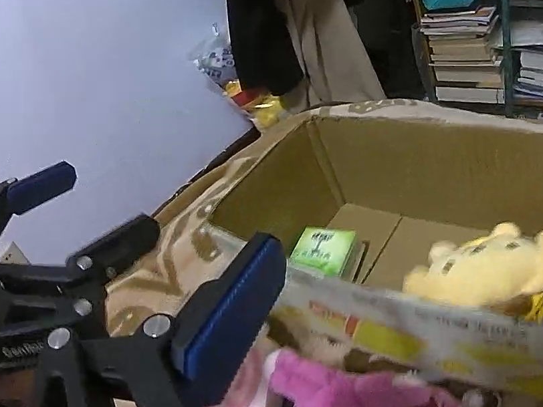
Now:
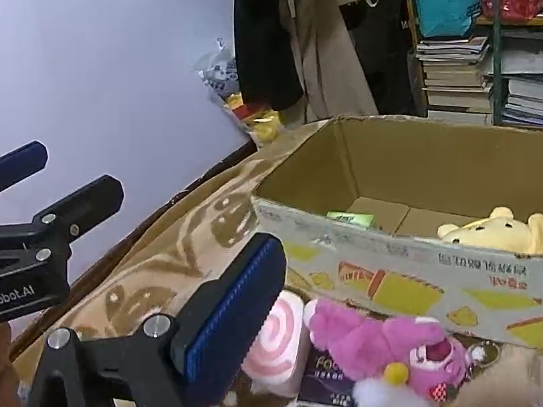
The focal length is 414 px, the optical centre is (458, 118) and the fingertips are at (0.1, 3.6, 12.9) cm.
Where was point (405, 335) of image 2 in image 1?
[381, 397]
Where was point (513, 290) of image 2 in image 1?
[512, 350]
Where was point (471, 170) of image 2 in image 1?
[472, 174]
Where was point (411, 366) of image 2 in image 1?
out of view
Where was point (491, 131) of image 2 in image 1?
[494, 128]
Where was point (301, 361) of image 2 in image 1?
out of view
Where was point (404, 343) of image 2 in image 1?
[381, 406]
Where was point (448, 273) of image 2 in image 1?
[430, 327]
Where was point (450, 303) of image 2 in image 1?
[438, 351]
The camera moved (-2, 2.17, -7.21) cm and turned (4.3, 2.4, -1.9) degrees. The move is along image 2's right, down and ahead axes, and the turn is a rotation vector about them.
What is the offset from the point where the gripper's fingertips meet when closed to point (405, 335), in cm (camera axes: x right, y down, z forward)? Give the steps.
In image 1: (381, 397)
Lens distortion: too large to triangulate
Depth ≈ 24.4 cm
Right of the camera ≈ -3.5 cm
Down from the camera ≈ 14.3 cm
From the fingertips = (right, down, depth) - fingertips = (-3.5, 14.3, 24.4) - (0.1, 3.6, 12.9) = (-3.6, 10.7, 11.5) cm
Would closing now pinch that exact spot? no
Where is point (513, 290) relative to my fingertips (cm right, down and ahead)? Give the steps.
In image 1: (512, 350)
Lens distortion: too large to triangulate
Depth ≈ 24.9 cm
Right of the camera ≈ 3.5 cm
Down from the camera ≈ 11.1 cm
From the fingertips = (right, down, depth) - fingertips = (3.5, 11.1, 24.9) - (0.1, 3.6, 12.9) = (3.4, 7.5, 12.0) cm
Would closing now pinch that exact spot? no
